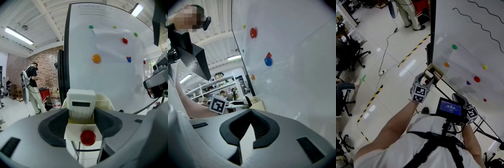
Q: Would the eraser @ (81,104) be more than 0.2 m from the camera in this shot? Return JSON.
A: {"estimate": false}
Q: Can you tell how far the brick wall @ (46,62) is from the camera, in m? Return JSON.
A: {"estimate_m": 1.71}
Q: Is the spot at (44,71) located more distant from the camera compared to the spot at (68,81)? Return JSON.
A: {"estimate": true}
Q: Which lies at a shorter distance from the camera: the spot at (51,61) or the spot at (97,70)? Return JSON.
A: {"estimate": "spot at (97,70)"}
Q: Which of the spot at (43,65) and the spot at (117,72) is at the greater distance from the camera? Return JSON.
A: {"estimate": "spot at (43,65)"}
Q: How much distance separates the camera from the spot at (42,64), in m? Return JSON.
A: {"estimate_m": 1.71}
